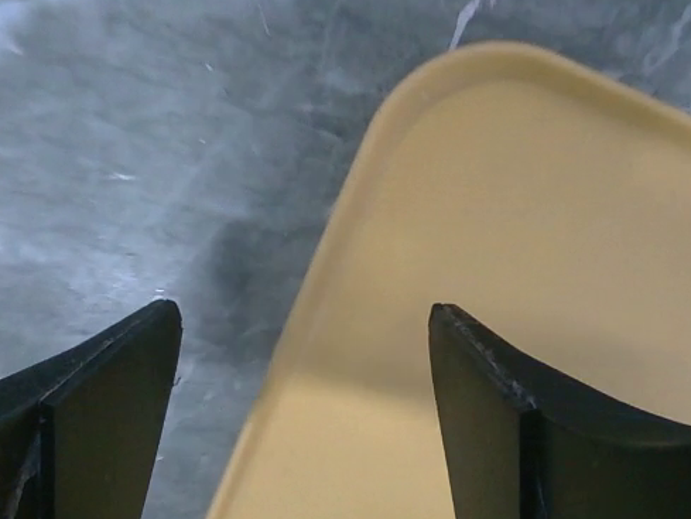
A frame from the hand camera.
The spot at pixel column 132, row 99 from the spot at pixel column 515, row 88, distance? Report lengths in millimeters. They're about 101 mm apart.
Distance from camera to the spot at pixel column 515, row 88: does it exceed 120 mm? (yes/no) Yes
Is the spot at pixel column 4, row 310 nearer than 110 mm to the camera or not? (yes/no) No
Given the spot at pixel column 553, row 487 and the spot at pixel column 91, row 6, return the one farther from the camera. The spot at pixel column 91, row 6 is deeper.
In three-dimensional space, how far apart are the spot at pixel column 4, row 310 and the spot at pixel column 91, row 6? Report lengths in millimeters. Straight line: 88 mm.
